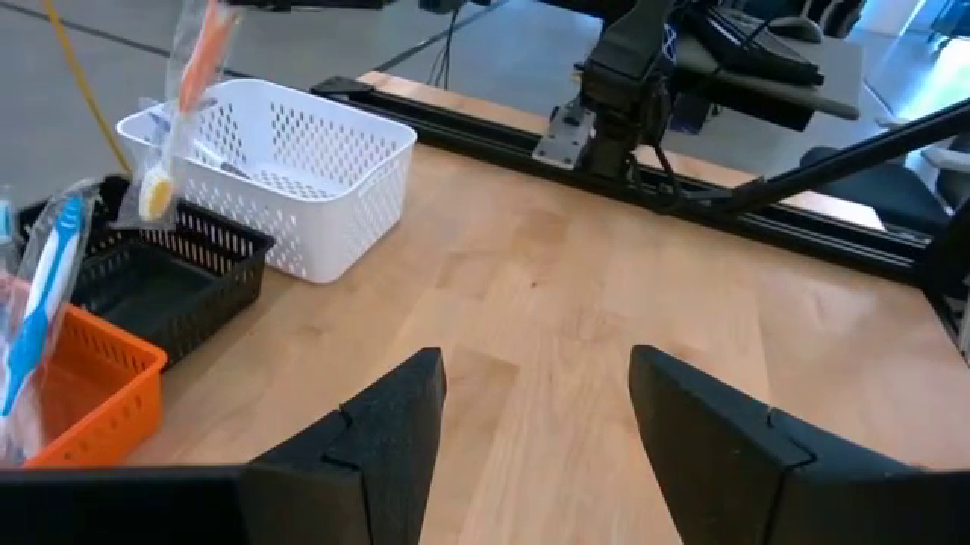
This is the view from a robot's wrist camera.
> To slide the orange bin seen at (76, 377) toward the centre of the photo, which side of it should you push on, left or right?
left
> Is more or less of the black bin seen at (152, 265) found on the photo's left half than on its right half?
more
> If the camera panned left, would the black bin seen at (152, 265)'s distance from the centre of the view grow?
no
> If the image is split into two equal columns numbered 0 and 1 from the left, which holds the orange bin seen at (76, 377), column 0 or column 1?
column 0
